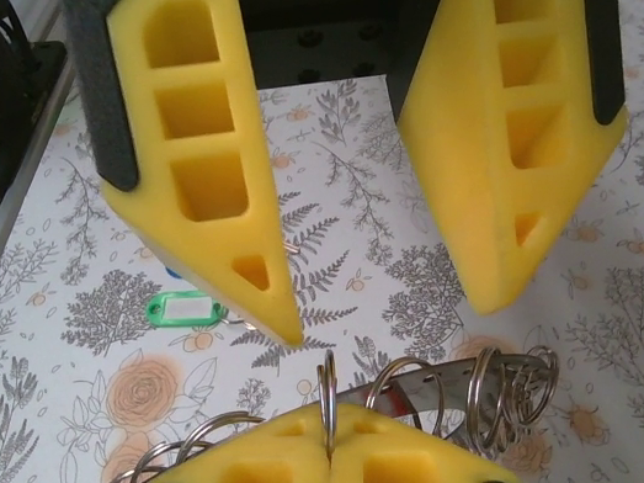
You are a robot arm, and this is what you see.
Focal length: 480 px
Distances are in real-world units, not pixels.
The straight-line distance between the spot at pixel (47, 449) and the spot at pixel (621, 65) is 29.2 centimetres.
From the viewpoint of this photo, the spot at pixel (264, 301) is 7.6 centimetres away.
Of the spot at pixel (160, 146) and the spot at pixel (47, 449), the one with the larger depth is the spot at pixel (47, 449).
In this image, the depth of the spot at pixel (265, 409) is roughly 25.9 centimetres.
The image puts the spot at pixel (200, 46) at a depth of 8.1 centimetres.
The depth at the spot at pixel (70, 330) is 29.1 centimetres.
